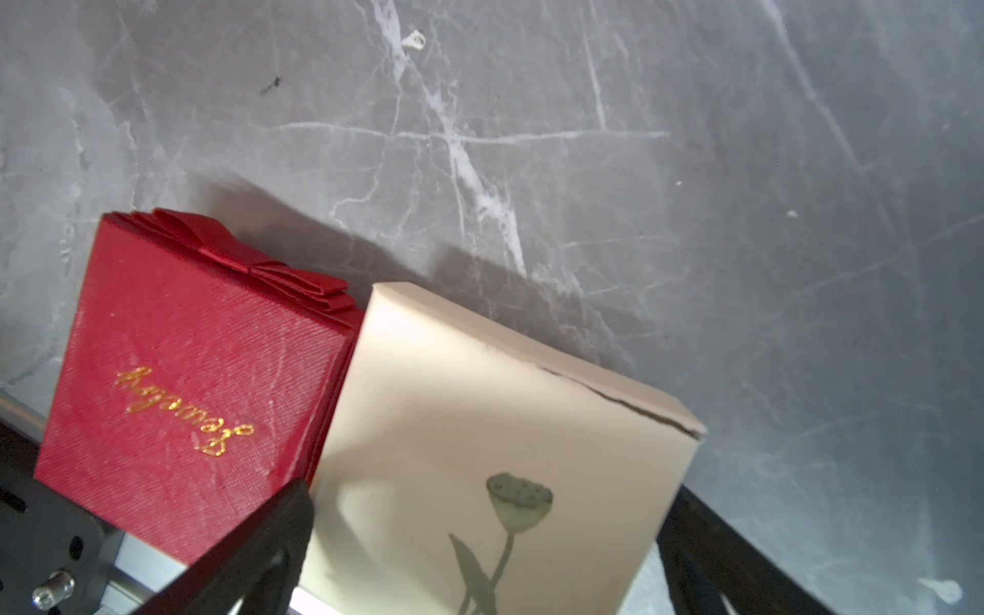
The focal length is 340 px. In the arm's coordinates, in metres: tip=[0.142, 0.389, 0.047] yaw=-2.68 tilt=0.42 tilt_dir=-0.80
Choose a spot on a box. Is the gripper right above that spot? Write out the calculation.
Box: at (213, 338)
Spot straight below the gripper: (495, 440)
Offset right in the image ~ -0.076 m
Offset up in the image ~ 0.040 m
Image right, in the arm's axes = (cos(yaw), sin(yaw)) = (cos(-2.68), sin(-2.68)) = (-0.895, -0.445)
Image up, in the arm's axes = (-sin(yaw), cos(yaw)) = (0.445, -0.895)
Move = offset right * image right + offset up * image up = -0.076 * (-0.895, -0.445) + 0.040 * (0.445, -0.895) = (0.086, -0.002) m
Goal = tip + move = (0.142, 0.389) + (0.086, -0.002) = (0.228, 0.387) m
Length of the move = sqrt(0.086**2 + (-0.002)**2) = 0.086 m
Lined up (within 0.02 m)? 0.086 >= 0.02, so no
